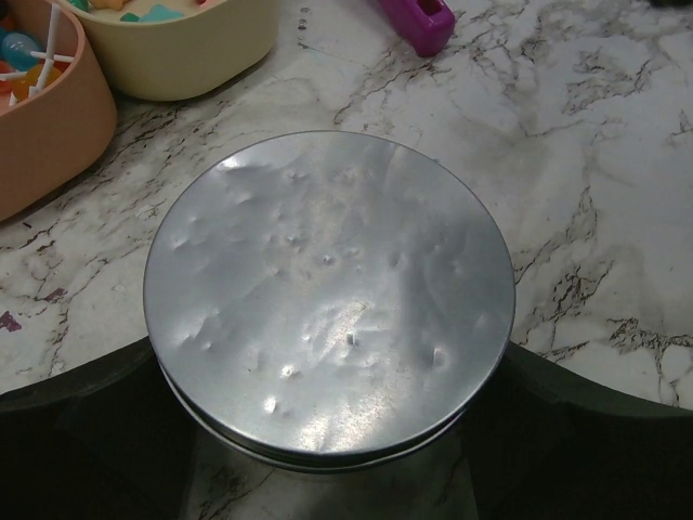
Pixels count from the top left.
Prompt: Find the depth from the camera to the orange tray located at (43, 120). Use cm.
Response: 15 cm

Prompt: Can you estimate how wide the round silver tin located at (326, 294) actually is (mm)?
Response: 78 mm

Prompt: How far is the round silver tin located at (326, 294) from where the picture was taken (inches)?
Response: 4 in

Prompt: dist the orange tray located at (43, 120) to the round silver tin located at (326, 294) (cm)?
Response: 13 cm

